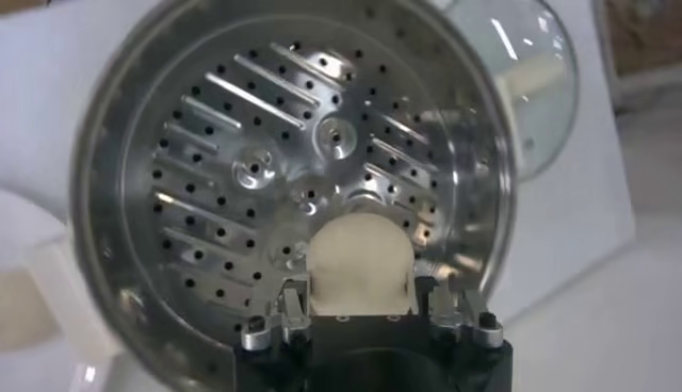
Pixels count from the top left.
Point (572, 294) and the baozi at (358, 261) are 0.520 meters apart.
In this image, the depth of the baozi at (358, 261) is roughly 0.237 meters.
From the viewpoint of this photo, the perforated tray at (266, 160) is 0.284 meters away.
